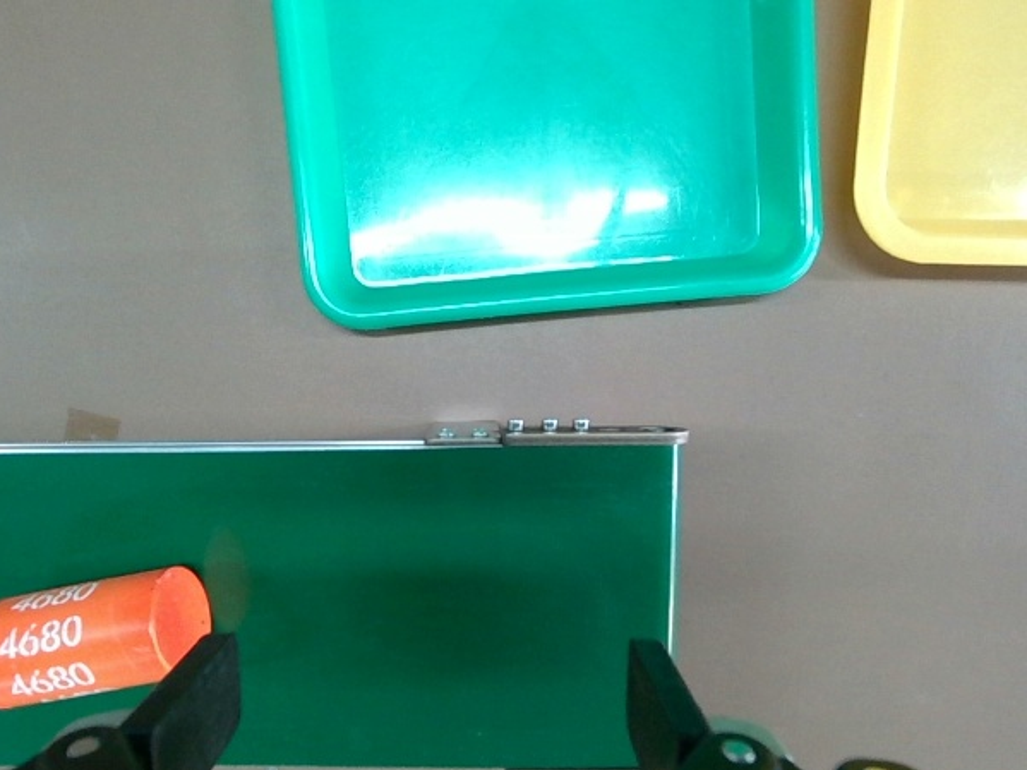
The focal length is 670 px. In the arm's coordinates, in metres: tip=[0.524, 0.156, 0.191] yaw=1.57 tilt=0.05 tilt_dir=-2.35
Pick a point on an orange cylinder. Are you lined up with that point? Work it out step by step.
Orange cylinder: at (98, 635)
Spot straight below the gripper: (466, 527)
Offset right in the image ≈ -0.148 m
Offset up in the image ≈ -0.035 m
Image right, in the arm's axes = (cos(yaw), sin(yaw)) = (cos(1.57), sin(1.57)) = (0.001, 1.000)
Image up, in the arm's axes = (-sin(yaw), cos(yaw)) = (-1.000, 0.001)
Move = offset right × image right + offset up × image up = -0.148 × (0.001, 1.000) + (-0.035) × (-1.000, 0.001) = (0.035, -0.148) m
New position = tip + move = (0.524, 0.156) + (0.035, -0.148) = (0.559, 0.008) m
Distance to move = √(0.035² + (-0.148)²) = 0.152 m
Lined up (within 0.02 m)? 0.152 ≥ 0.02, so no
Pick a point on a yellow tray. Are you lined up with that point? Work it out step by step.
Yellow tray: at (942, 158)
Spot straight below the gripper: (466, 527)
Offset right in the image ≈ 0.239 m
Offset up in the image ≈ 0.172 m
Image right, in the arm's axes = (cos(yaw), sin(yaw)) = (cos(1.57), sin(1.57)) = (0.001, 1.000)
Image up, in the arm's axes = (-sin(yaw), cos(yaw)) = (-1.000, 0.001)
Move = offset right × image right + offset up × image up = 0.239 × (0.001, 1.000) + 0.172 × (-1.000, 0.001) = (-0.172, 0.239) m
New position = tip + move = (0.524, 0.156) + (-0.172, 0.239) = (0.352, 0.395) m
Distance to move = √((-0.172)² + 0.239²) = 0.294 m
Lined up (within 0.02 m)? 0.294 ≥ 0.02, so no
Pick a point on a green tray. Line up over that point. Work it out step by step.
Green tray: at (503, 155)
Spot straight below the gripper: (466, 527)
Offset right in the image ≈ 0.018 m
Offset up in the image ≈ 0.178 m
Image right, in the arm's axes = (cos(yaw), sin(yaw)) = (cos(1.57), sin(1.57)) = (0.001, 1.000)
Image up, in the arm's axes = (-sin(yaw), cos(yaw)) = (-1.000, 0.001)
Move = offset right × image right + offset up × image up = 0.018 × (0.001, 1.000) + 0.178 × (-1.000, 0.001) = (-0.178, 0.018) m
New position = tip + move = (0.524, 0.156) + (-0.178, 0.018) = (0.346, 0.174) m
Distance to move = √((-0.178)² + 0.018²) = 0.179 m
Lined up already (within 0.02 m)? 0.179 ≥ 0.02, so no
